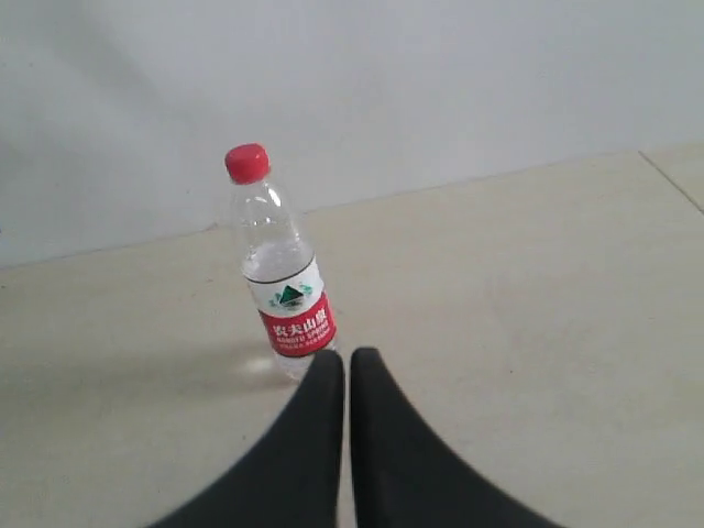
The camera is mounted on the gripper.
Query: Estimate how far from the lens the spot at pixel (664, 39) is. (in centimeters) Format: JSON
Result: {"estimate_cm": 63.1}
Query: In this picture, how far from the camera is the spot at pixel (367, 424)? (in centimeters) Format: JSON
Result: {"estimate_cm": 8.5}
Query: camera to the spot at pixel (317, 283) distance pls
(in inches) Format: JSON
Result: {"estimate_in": 18.5}
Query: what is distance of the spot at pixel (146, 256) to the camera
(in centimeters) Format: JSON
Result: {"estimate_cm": 74.9}
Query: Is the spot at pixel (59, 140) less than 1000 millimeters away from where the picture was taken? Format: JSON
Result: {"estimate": true}
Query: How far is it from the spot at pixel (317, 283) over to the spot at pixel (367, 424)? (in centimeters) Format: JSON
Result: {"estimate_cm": 38.6}
